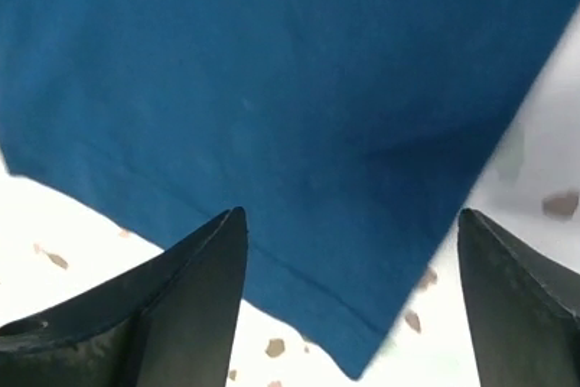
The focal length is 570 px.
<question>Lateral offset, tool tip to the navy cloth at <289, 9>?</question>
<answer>Probably 1.7 cm to the left.</answer>
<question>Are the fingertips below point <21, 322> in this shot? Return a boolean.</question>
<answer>False.</answer>
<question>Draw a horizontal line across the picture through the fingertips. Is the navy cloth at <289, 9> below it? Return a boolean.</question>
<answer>False.</answer>
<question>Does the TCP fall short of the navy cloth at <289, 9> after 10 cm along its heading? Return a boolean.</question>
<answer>false</answer>
